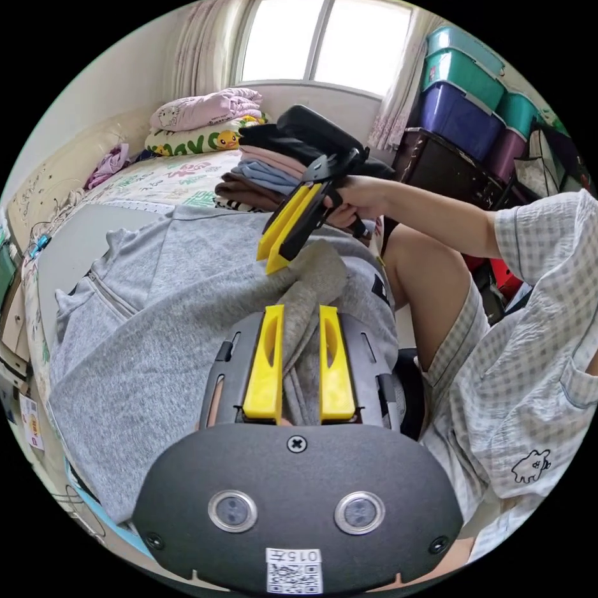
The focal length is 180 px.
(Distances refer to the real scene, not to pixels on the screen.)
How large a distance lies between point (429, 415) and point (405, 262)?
371 mm

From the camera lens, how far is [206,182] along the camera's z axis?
0.482 m

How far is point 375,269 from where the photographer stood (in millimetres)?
320

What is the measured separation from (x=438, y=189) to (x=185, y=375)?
1.148 meters

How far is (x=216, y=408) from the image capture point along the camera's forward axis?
60 millimetres

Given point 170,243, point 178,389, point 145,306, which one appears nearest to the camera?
point 178,389

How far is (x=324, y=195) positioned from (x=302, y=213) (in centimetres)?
3.3

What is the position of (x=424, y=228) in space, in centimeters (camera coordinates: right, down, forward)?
(19.7, -11.2, 22.8)

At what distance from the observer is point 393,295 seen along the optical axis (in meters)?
0.354

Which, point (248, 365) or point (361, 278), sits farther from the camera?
point (361, 278)

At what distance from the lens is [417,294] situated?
31.5cm

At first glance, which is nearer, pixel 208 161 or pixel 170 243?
pixel 170 243

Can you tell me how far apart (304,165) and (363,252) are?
0.231 metres

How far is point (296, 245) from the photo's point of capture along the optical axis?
0.595 feet

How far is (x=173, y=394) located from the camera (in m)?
0.147

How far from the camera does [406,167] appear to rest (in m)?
0.675

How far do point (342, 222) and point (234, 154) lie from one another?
0.926m

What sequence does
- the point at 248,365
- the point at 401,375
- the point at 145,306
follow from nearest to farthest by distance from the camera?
the point at 248,365 → the point at 145,306 → the point at 401,375

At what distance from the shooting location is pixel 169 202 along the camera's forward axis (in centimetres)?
39.7

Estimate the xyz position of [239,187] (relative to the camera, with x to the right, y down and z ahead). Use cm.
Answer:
(-13.7, -25.5, 35.3)

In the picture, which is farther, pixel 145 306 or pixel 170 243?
pixel 170 243

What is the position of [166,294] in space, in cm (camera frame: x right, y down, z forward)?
(-18.1, -0.7, 20.6)

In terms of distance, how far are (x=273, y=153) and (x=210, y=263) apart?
298mm
